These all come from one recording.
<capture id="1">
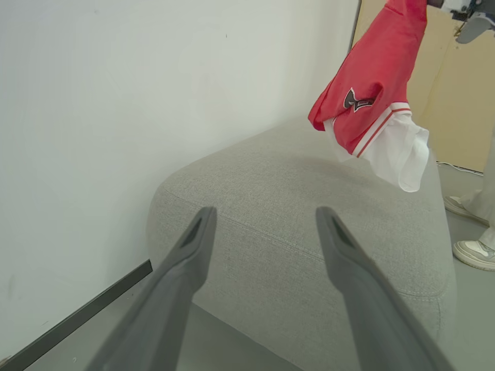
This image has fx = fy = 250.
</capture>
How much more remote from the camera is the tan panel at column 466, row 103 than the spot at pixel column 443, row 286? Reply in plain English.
About 103.6cm.

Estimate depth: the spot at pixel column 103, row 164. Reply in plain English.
47.9cm, roughly.

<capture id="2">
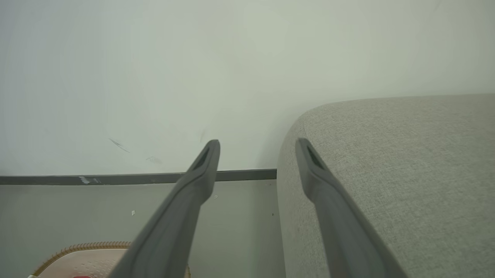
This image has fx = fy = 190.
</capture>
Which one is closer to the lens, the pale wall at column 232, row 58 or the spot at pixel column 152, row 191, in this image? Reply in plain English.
the pale wall at column 232, row 58

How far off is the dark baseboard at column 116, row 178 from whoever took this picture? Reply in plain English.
61.8cm, roughly.

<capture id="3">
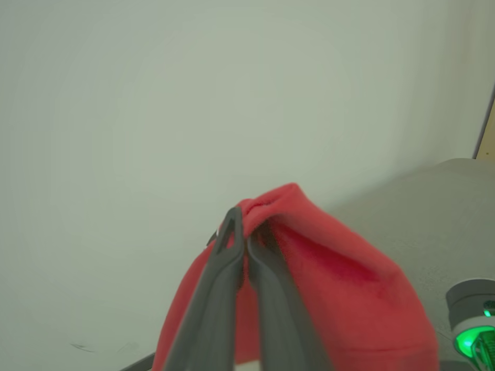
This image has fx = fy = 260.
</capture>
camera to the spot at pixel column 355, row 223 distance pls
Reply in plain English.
That's 60.3cm.

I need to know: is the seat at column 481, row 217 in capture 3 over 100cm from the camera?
No.

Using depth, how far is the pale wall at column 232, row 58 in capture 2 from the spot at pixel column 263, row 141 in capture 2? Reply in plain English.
About 22.4cm, straight-line.

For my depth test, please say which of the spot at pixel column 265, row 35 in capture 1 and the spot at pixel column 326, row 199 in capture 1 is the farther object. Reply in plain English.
It would be the spot at pixel column 265, row 35 in capture 1.

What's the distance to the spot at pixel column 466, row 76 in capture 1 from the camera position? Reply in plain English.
Estimated at 128.2cm.

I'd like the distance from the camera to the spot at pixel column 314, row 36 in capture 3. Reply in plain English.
Close to 56.6cm.

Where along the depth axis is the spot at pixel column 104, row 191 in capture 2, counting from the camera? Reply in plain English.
About 61.4cm from the camera.

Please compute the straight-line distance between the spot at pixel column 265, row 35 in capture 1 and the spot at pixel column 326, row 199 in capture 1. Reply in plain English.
57.5cm or so.

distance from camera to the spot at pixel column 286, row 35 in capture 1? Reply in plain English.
The spot at pixel column 286, row 35 in capture 1 sits about 81.7cm away.

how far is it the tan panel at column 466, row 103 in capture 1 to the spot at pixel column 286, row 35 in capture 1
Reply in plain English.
Somewhere around 128.0cm.

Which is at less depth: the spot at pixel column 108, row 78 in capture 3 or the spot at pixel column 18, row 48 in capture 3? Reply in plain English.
The spot at pixel column 18, row 48 in capture 3 sits closer.

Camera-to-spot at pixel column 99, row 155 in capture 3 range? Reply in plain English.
Approximately 41.6cm.

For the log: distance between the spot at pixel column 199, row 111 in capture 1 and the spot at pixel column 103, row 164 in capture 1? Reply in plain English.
They're about 25.5cm apart.

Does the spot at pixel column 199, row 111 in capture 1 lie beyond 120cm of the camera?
No.

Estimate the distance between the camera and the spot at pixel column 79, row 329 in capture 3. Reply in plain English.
I'd estimate 49.5cm.

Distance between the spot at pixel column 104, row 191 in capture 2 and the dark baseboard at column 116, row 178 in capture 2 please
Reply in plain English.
They're about 5.7cm apart.

